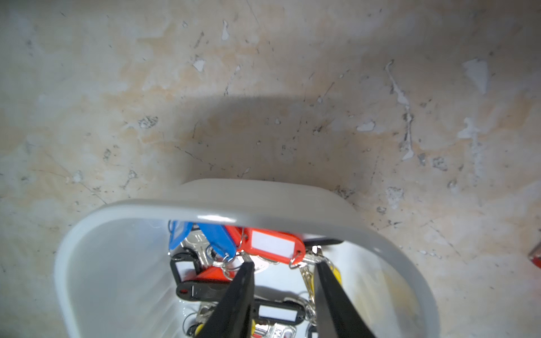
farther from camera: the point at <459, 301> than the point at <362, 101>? Yes.
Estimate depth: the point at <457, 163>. Roughly 11.8 centimetres.
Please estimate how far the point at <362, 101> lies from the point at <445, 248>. Roughly 11.3 centimetres.
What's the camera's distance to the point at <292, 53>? Roughly 11.1 centimetres.
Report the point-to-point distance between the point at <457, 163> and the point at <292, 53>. Roughly 12.0 centimetres.
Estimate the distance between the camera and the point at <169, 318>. Roughly 15.3 centimetres.
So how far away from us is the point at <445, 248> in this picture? Roughly 13.2 centimetres.
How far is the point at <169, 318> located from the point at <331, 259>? Roughly 13.8 centimetres.
